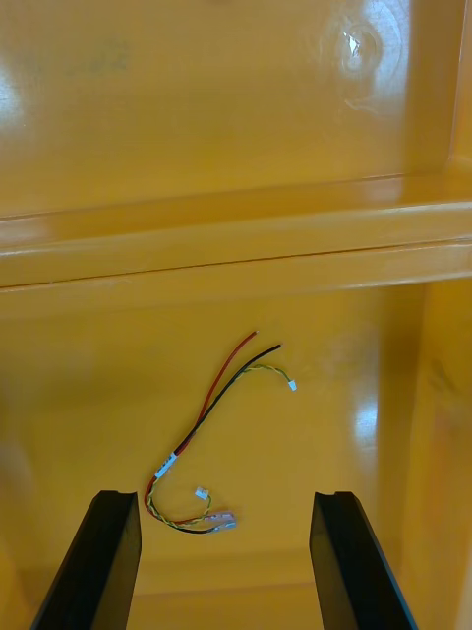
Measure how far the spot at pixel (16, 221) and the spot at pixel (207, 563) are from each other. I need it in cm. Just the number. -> 28
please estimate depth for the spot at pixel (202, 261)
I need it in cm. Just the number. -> 14
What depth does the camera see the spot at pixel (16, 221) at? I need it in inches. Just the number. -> 8
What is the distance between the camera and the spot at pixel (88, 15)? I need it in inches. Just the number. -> 7
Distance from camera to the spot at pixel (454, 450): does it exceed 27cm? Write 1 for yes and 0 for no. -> 0
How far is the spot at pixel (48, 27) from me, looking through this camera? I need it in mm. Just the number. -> 169
